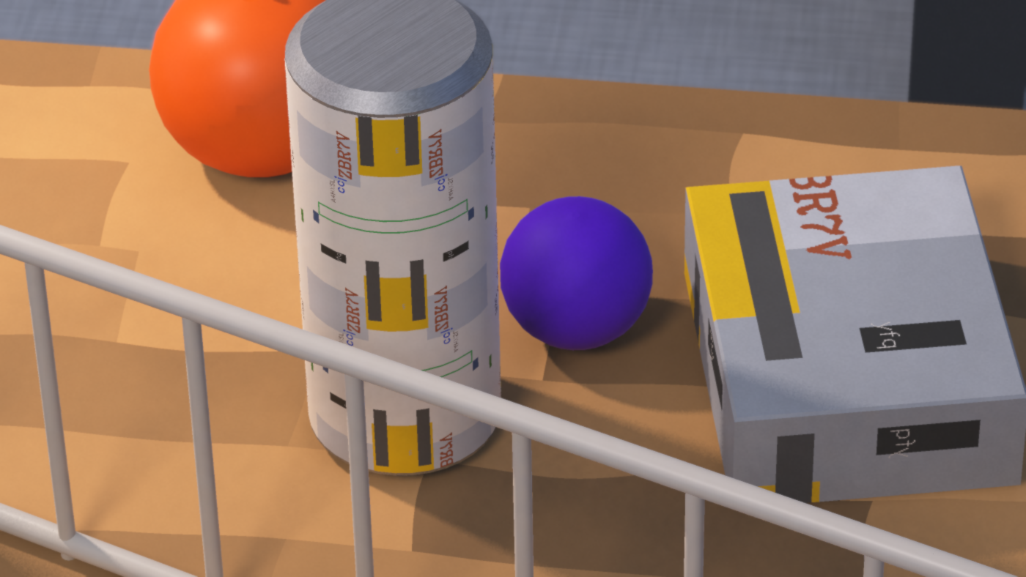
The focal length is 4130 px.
What's the camera depth reading for the can at 396,215? A rough figure will do. Write numbers in words.

one thousand fifty-six millimetres

How far is the box at 854,335 from where the picture was taken? A rough figure will do. Write numbers in words.

one thousand one hundred thirteen millimetres

Length of the straight line joining the ball at 576,273 and the spot at 420,456? A rough figure will do. Write numbers in words.

sixty-seven millimetres

